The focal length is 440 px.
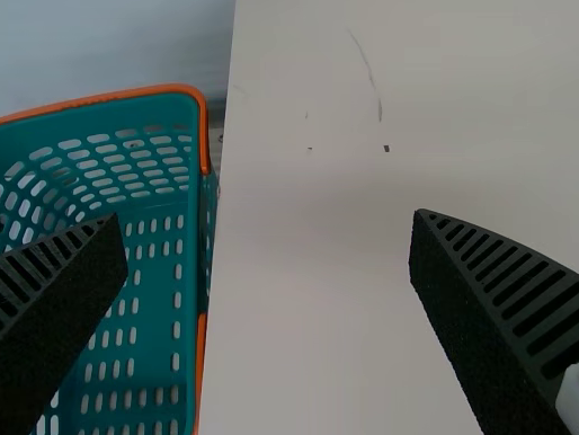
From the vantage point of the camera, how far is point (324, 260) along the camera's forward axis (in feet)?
0.98

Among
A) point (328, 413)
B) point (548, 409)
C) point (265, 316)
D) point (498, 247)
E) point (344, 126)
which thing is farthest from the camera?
point (344, 126)

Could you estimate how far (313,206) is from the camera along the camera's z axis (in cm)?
31.8

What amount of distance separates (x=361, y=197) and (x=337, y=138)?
0.06 meters

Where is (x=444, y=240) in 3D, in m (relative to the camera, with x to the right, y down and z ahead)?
(0.037, 0.006, 0.105)

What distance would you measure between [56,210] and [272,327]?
389 mm

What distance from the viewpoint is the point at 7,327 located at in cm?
8.1

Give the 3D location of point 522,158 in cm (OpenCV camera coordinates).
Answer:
(16.6, -4.2, 30.8)

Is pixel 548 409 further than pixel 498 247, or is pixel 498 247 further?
pixel 498 247

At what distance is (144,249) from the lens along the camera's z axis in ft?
1.93

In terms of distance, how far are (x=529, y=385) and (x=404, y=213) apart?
0.788 ft

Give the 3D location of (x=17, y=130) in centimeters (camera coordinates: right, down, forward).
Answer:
(-29.1, -9.3, 47.1)

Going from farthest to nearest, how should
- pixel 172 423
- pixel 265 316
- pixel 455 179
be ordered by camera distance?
pixel 172 423
pixel 455 179
pixel 265 316

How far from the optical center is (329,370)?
0.27m

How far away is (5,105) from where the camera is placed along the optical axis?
68.1cm

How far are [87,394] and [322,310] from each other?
0.38 m

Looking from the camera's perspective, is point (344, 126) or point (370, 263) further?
point (344, 126)

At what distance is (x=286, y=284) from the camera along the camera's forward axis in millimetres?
296

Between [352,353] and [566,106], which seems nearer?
[352,353]

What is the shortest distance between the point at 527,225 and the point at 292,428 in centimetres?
19.8

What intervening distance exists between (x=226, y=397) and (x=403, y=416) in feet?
0.35

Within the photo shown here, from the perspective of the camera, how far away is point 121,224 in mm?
611

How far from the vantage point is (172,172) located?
1.838 feet
